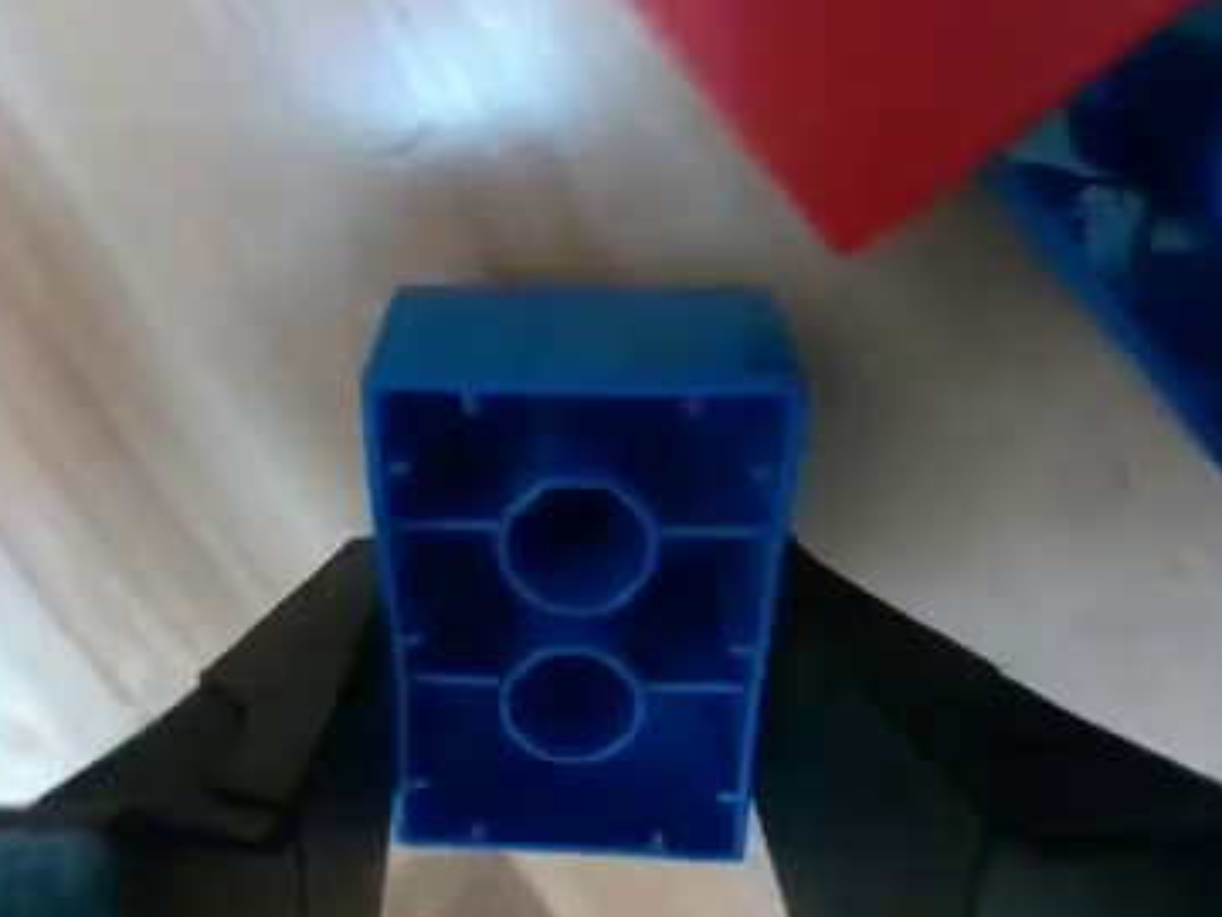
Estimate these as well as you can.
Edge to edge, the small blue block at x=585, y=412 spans 3.1 centimetres.
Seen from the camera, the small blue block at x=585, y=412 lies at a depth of 8.6 centimetres.
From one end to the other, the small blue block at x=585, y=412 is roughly 4.9 centimetres.
